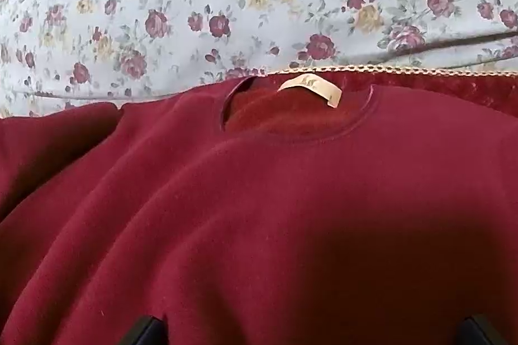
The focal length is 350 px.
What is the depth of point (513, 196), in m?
0.134
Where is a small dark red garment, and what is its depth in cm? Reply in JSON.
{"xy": [389, 197], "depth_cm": 14.4}
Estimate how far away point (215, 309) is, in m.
0.113
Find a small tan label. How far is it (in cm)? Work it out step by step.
Pixel: (321, 86)
Edge pixels: (289, 79), (341, 96)
Apparent size = sqrt((341 - 289)**2 + (96 - 79)**2) = 55 px
Actual size ~ 4.0 cm
Distance from the camera = focal length * actual size / apparent size = 350 * 4.0 / 55 = 25.5 cm
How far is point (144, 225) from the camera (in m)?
0.137
